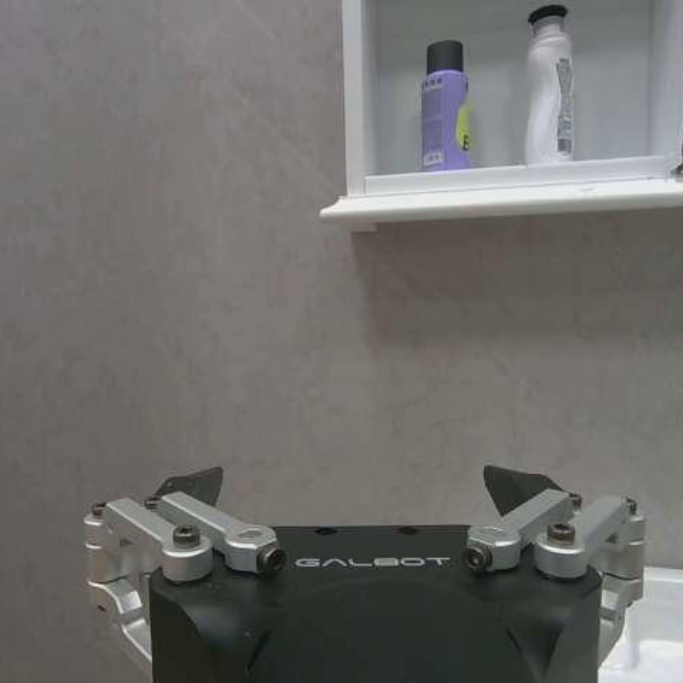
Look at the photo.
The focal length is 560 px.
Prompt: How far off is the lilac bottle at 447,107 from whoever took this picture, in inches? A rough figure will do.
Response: approx. 18 in

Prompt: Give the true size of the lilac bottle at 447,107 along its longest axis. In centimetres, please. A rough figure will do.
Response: approx. 10 cm

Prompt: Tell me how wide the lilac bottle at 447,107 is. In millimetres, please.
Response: approx. 34 mm

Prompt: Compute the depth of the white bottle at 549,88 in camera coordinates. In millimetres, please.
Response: approx. 432 mm

